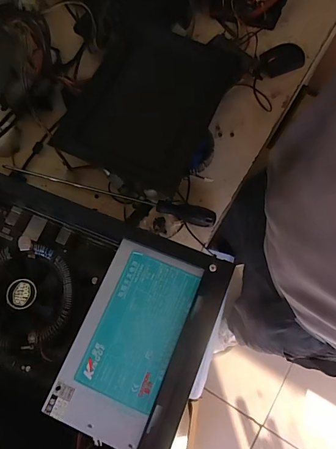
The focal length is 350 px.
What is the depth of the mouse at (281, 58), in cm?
71.6
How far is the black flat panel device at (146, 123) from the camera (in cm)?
63.7
